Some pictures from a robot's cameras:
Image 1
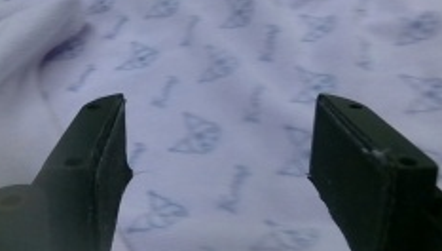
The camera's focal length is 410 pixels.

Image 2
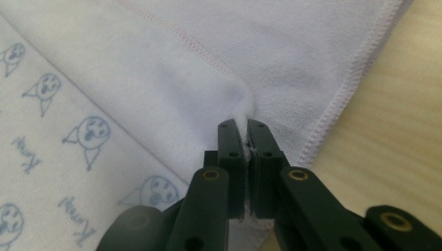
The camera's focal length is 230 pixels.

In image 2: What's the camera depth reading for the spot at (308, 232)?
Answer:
Approximately 5.3 centimetres
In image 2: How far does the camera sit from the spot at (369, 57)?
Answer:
Approximately 11.5 centimetres
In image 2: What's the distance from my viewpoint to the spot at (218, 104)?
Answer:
Approximately 12.6 centimetres
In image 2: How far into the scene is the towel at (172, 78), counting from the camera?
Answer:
Approximately 14.8 centimetres
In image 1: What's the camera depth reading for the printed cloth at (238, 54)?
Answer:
Approximately 28.0 centimetres
